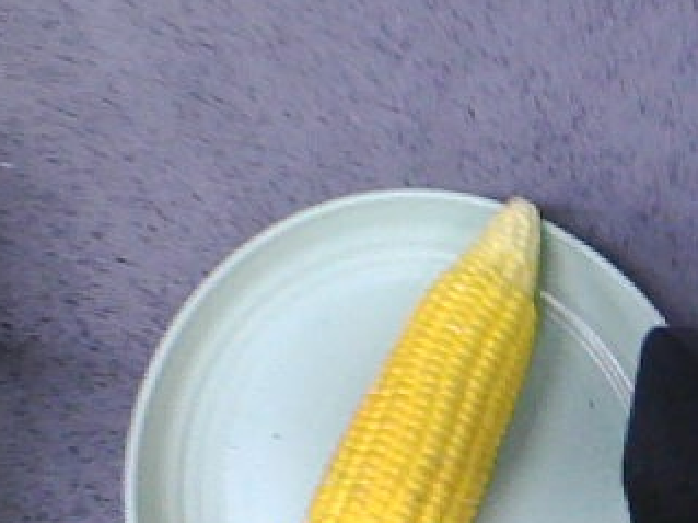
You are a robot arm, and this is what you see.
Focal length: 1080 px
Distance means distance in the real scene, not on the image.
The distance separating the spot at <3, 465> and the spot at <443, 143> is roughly 8 inches.
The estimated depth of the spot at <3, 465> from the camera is 16 inches.
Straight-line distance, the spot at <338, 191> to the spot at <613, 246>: 4 inches.
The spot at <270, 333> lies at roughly 16 inches from the camera.
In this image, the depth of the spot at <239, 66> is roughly 18 inches.
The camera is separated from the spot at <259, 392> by 16 inches.
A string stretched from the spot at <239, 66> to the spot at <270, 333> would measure 5 inches.
